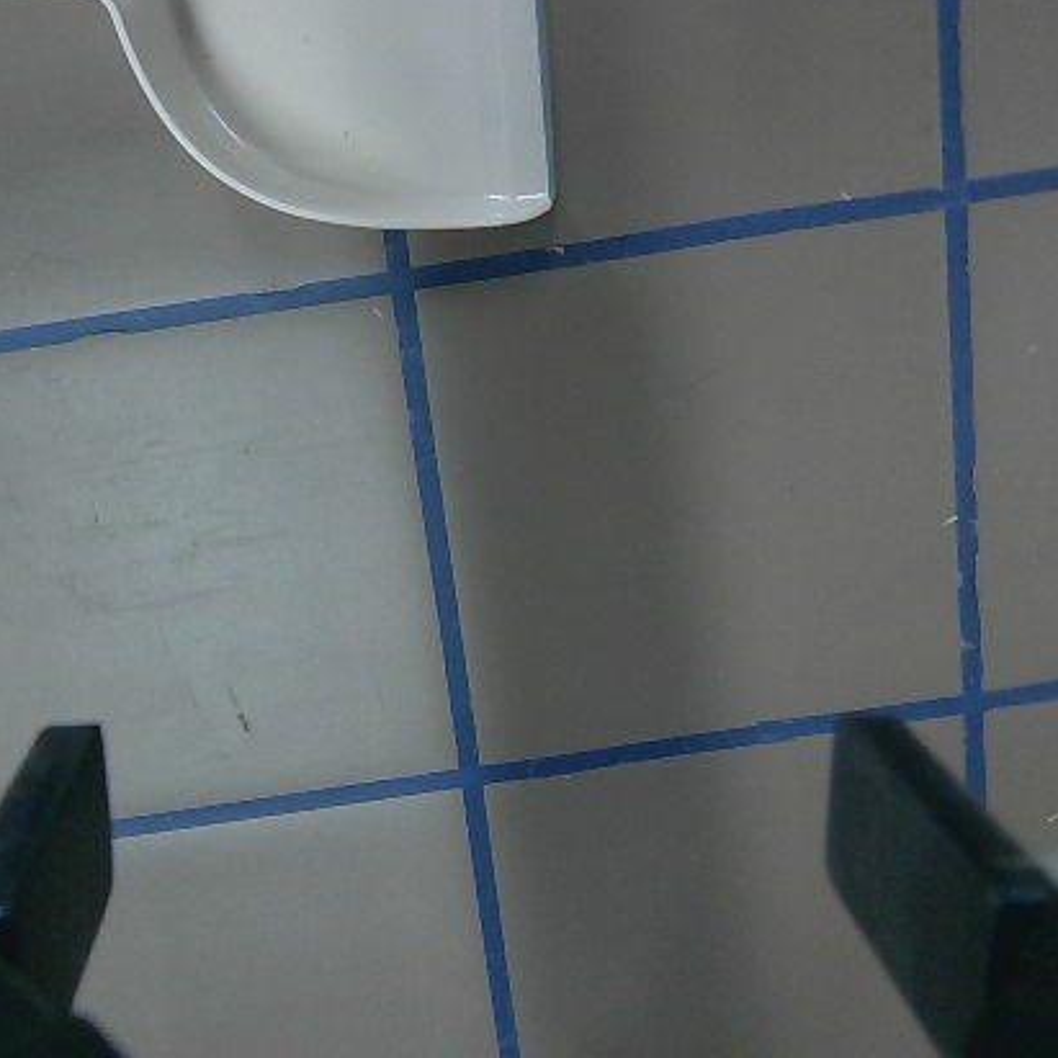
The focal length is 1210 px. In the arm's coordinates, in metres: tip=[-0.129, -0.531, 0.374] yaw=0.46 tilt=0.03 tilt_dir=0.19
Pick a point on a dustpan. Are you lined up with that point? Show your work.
Dustpan: at (338, 29)
Where the gripper would land: (403, 344)
Offset right in the image ≈ -0.026 m
Offset up in the image ≈ 0.129 m
Image right, in the arm's axes = (cos(yaw), sin(yaw)) = (cos(0.46), sin(0.46)) = (0.896, 0.444)
Image up, in the arm's axes = (-sin(yaw), cos(yaw)) = (-0.444, 0.896)
Move = offset right * image right + offset up * image up = -0.026 * (0.896, 0.444) + 0.129 * (-0.444, 0.896) = (-0.081, 0.104) m
Target = tip + move = (-0.129, -0.531) + (-0.081, 0.104) = (-0.210, -0.427) m
Distance to move = sqrt((-0.081)^2 + 0.104^2) = 0.132 m
Lined up (within 0.02 m)? 0.132 >= 0.02, so no
